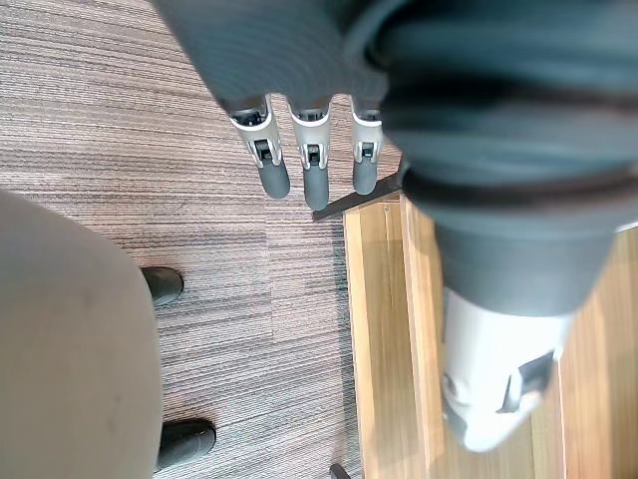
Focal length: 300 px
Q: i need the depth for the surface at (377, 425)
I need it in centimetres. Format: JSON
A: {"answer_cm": 53.9}
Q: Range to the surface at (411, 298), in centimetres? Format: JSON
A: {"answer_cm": 38.5}
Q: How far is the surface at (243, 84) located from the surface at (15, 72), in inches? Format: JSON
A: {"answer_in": 23.0}
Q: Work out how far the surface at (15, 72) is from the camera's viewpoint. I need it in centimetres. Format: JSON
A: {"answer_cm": 42.0}
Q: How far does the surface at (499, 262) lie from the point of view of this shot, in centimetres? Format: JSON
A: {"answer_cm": 6.1}
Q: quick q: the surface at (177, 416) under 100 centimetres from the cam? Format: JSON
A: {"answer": true}
